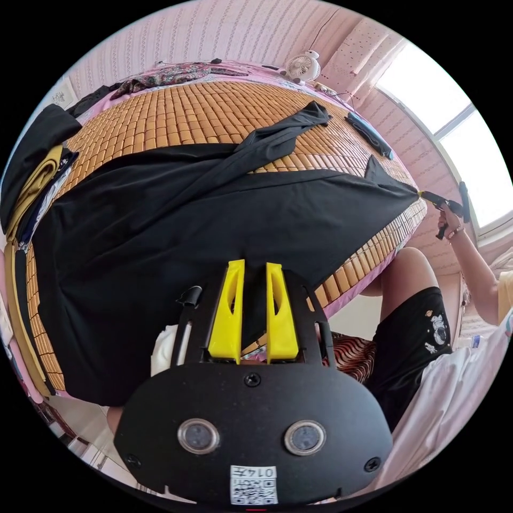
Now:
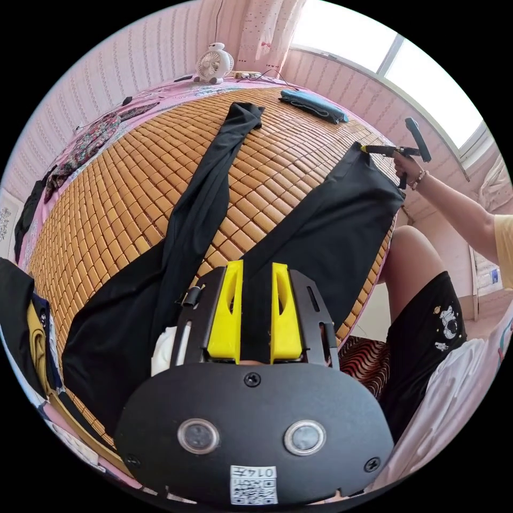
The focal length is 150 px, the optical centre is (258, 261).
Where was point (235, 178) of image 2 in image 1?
[299, 142]
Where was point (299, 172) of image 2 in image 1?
[344, 164]
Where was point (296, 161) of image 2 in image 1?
[344, 156]
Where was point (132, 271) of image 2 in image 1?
[197, 148]
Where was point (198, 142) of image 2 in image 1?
[278, 112]
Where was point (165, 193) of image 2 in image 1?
[244, 125]
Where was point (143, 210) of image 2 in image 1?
[222, 125]
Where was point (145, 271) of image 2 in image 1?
[210, 152]
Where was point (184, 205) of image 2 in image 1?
[262, 133]
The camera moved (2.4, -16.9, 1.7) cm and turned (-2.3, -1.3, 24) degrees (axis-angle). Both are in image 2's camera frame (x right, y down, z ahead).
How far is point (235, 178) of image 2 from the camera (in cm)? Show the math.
Match in image 1: (299, 142)
Lens distortion: too large to triangulate
Depth ~ 28.1 cm
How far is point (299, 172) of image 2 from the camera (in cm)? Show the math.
Match in image 1: (344, 164)
Lens distortion: too large to triangulate
Depth ~ 29.8 cm
